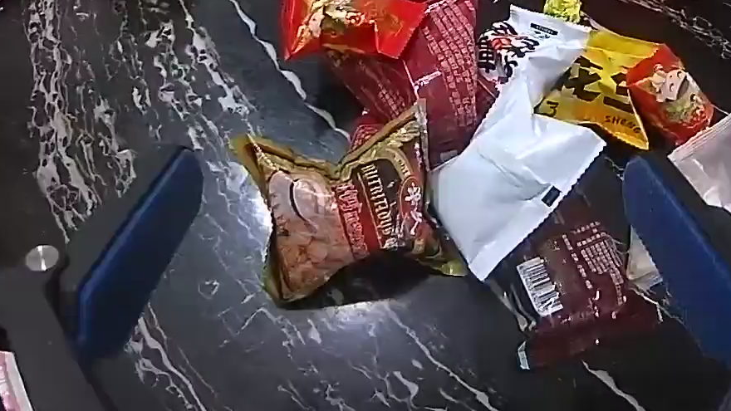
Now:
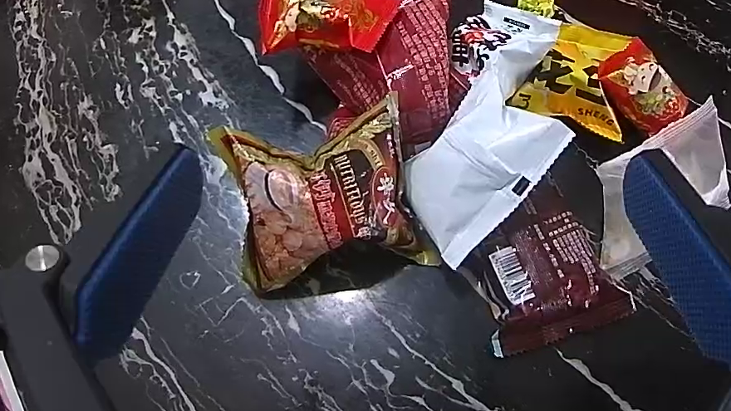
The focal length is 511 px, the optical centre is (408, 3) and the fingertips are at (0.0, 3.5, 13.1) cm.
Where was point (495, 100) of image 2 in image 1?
[524, 108]
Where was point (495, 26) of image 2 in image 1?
[522, 33]
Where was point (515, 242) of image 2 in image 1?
[542, 252]
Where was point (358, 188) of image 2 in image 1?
[386, 199]
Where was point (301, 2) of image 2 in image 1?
[326, 7]
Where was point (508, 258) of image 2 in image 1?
[535, 269]
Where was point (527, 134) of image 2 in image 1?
[558, 144]
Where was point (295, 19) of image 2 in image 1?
[319, 24]
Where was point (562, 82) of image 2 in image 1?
[590, 90]
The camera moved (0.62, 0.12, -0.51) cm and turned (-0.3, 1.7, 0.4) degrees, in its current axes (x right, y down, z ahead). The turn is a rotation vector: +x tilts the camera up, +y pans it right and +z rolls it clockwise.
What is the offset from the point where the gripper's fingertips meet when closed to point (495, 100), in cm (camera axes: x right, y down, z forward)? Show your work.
In image 1: (524, 108)
Lens distortion: too large to triangulate
Depth by eye ≈ 23.6 cm
Right of the camera = (x − centre x) × depth ÷ focal length = (495 − 408) × 23.6 ÷ 511 = 4.0 cm
Down from the camera = (y − centre y) × depth ÷ focal length = (100 − 3) × 23.6 ÷ 511 = 4.5 cm
From the fingertips = (right, down, depth) − fingertips = (4.0, 4.5, 23.6) − (0.0, 3.5, 13.1) = (4.0, 1.0, 10.5) cm
If I closed now, would that point be between the fingertips? no
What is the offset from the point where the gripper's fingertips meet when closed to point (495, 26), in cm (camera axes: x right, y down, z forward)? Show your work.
In image 1: (522, 33)
Lens distortion: too large to triangulate
Depth by eye ≈ 29.2 cm
Right of the camera = (x − centre x) × depth ÷ focal length = (495 − 408) × 29.2 ÷ 511 = 5.0 cm
Down from the camera = (y − centre y) × depth ÷ focal length = (26 − 3) × 29.2 ÷ 511 = 1.3 cm
From the fingertips = (right, down, depth) − fingertips = (5.0, 1.3, 29.2) − (0.0, 3.5, 13.1) = (5.0, -2.2, 16.1) cm
If I closed now, would that point be between the fingertips? no
